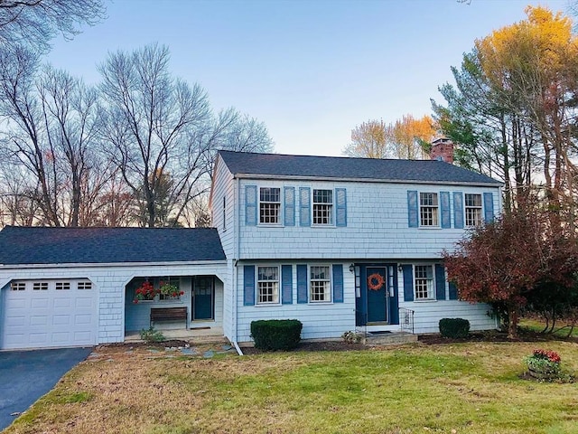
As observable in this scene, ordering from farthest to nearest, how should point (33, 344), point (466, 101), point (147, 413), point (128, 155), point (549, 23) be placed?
point (128, 155) → point (466, 101) → point (549, 23) → point (33, 344) → point (147, 413)

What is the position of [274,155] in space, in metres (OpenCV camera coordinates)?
(-0.56, -2.29, 15.05)

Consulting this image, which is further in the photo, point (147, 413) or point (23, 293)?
point (23, 293)

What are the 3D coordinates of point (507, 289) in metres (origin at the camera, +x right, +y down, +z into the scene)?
(6.14, 2.05, 11.28)

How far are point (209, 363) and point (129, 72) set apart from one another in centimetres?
2326

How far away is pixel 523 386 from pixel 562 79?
47.9 feet

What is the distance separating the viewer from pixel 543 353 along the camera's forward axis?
7969 millimetres

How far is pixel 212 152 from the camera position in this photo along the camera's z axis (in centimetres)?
2948

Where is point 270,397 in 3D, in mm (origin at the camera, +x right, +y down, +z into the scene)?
(-321, 3126, 6953)

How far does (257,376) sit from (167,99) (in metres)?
23.5

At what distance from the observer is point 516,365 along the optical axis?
8875 millimetres

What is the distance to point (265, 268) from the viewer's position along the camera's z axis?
41.2 feet

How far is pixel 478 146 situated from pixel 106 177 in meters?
23.7

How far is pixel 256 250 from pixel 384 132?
2134 centimetres

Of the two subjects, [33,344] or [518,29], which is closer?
[33,344]

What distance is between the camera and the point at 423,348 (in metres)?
11.1

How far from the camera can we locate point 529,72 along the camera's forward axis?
18094 mm

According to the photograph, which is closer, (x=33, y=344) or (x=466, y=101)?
(x=33, y=344)

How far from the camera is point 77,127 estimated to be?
25.8 metres

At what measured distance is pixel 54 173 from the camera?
2495 centimetres

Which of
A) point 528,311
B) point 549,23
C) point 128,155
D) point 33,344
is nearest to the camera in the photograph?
point 33,344

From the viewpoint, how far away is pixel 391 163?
1581 centimetres

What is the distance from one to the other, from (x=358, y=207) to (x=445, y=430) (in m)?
8.41
